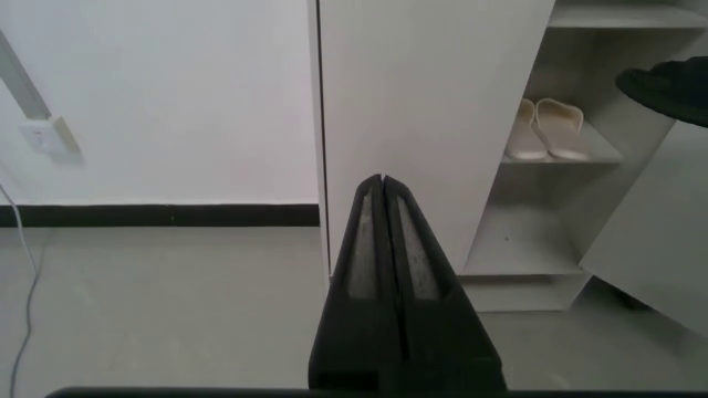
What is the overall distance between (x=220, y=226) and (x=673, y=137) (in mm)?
802

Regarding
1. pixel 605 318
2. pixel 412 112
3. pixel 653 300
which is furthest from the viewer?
pixel 605 318

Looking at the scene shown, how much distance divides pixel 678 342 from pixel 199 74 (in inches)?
39.00

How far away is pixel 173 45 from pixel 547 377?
83.7 cm

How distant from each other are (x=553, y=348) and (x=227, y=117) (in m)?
0.731

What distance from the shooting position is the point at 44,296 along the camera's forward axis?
2.335 ft

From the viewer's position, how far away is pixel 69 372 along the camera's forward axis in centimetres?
60.7

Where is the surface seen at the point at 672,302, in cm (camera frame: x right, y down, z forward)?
(47.1, 14.6, 52.9)

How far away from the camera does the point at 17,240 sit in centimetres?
80.9

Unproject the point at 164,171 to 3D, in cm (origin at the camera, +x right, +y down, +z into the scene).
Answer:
(-38.5, -6.4, 74.1)

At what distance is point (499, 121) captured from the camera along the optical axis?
1.344ft

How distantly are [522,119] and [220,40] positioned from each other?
0.502m

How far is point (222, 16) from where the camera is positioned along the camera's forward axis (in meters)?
0.558

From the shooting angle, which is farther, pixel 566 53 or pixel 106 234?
pixel 106 234

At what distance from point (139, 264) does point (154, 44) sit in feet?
1.455

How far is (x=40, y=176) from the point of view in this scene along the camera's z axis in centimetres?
74.3

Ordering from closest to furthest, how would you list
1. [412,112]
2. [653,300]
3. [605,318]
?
[412,112] < [653,300] < [605,318]

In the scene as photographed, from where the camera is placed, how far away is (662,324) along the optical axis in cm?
69.2

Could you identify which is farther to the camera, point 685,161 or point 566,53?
point 566,53

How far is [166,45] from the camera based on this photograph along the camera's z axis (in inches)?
23.03

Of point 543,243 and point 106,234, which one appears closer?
point 543,243

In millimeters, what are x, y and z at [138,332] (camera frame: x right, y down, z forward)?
(-388, 235, 657)

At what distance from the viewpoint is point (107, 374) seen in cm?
60.6
